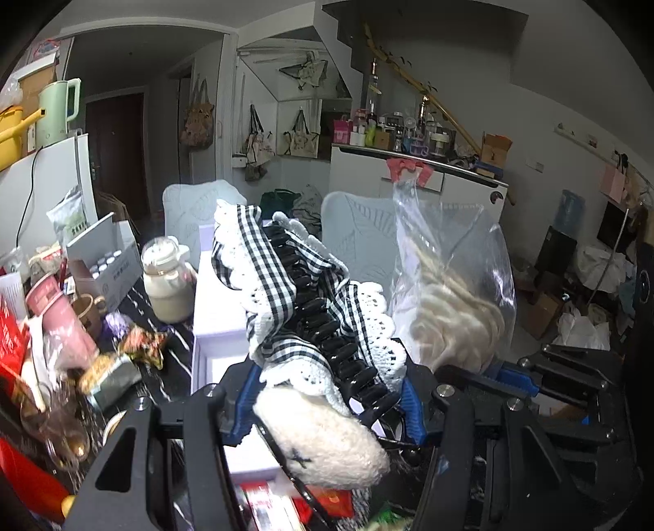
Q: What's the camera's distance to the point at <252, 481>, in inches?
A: 8.5 inches.
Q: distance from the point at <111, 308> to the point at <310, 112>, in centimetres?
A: 254.2 centimetres.
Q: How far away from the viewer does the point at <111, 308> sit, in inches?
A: 16.6 inches.
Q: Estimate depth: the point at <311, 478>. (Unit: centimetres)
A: 5.8 centimetres.
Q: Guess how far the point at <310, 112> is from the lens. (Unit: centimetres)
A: 220.6 centimetres.
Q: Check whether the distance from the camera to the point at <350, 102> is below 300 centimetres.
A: Yes.
